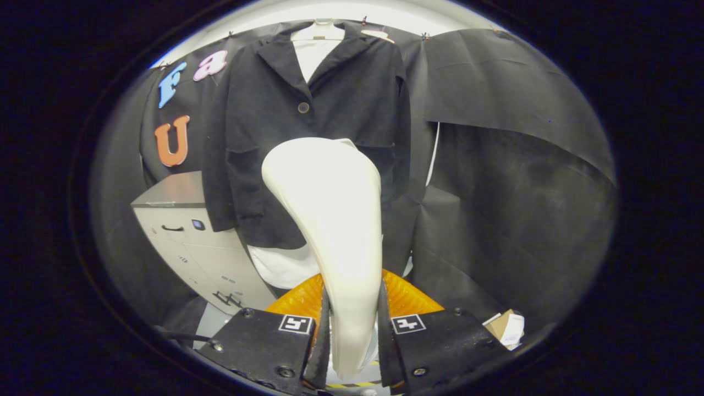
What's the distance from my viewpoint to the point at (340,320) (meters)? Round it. 0.09 m
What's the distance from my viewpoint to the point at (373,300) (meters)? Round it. 0.10 m
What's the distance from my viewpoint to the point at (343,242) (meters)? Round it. 0.11 m
